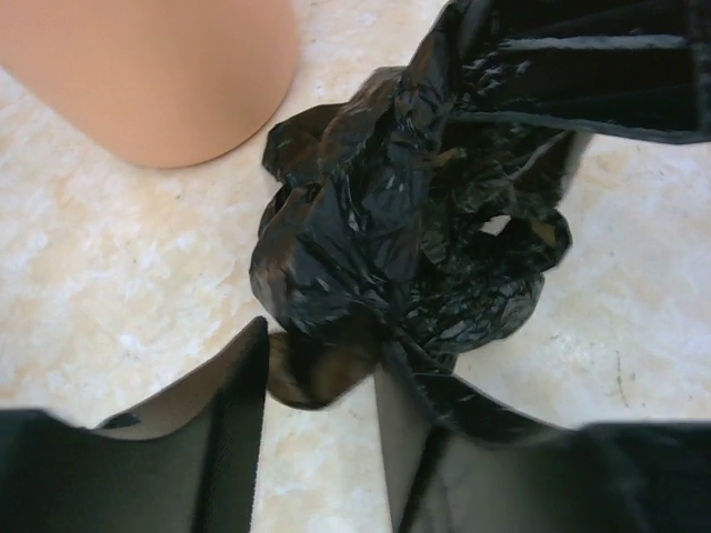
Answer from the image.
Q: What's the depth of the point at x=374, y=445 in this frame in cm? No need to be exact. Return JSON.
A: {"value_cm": 30}
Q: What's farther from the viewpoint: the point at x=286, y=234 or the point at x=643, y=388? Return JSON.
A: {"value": "point at x=643, y=388"}
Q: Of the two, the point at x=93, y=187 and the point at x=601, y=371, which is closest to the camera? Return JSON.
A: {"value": "point at x=601, y=371"}
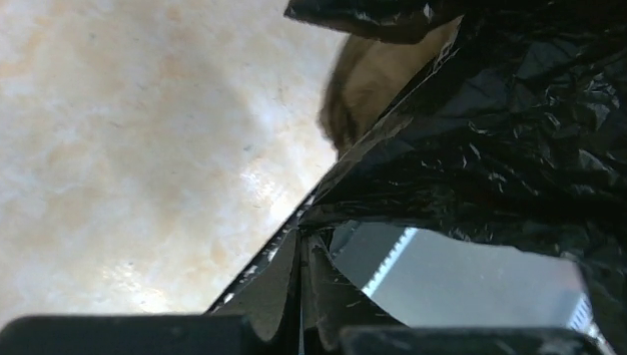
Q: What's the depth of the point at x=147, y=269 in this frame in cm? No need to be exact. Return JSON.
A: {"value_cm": 36}
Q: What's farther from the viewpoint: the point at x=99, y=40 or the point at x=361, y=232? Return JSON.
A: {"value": "point at x=361, y=232"}
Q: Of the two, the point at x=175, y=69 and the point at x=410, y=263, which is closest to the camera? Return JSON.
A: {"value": "point at x=175, y=69"}
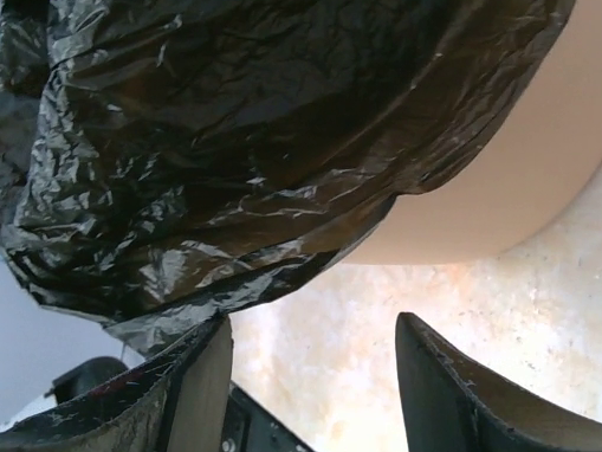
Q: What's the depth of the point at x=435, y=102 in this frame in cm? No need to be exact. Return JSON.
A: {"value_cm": 14}
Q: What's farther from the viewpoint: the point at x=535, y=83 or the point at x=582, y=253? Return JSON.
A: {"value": "point at x=582, y=253"}
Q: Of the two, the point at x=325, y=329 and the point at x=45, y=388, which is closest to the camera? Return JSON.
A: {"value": "point at x=325, y=329"}
